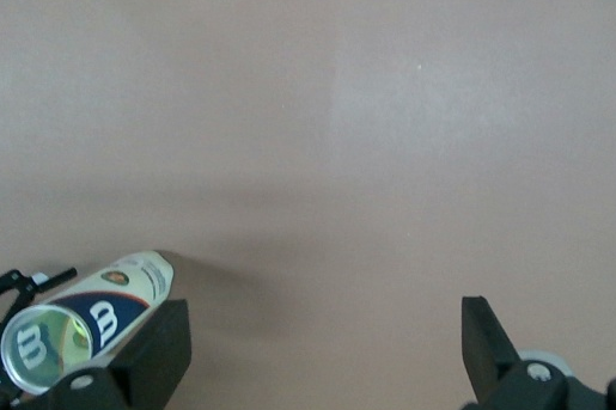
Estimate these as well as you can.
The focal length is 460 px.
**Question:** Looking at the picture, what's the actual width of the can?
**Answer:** 2.7 inches

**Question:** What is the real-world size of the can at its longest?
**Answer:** 7.6 inches

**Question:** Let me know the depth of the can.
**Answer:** 17.8 inches

